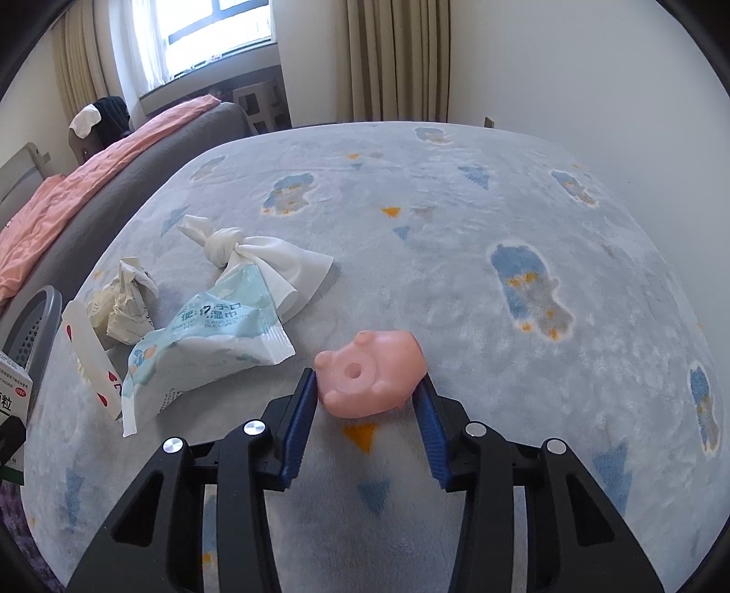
Q: The knotted white cloth near <256, 256> is how far from the camera? Tell me briefly.
A: About 17.1 cm from the camera.
Q: Depth of the light blue patterned blanket near <456, 228> from the viewer? Tell me briefly.
A: It's roughly 20.5 cm from the lens.
Q: Am I right that the pink pig toy near <372, 372> is wider than 8 cm?
A: No.
Q: Report the depth value at the pink pig toy near <372, 372>. Tell me briefly.
A: That's 10.3 cm.
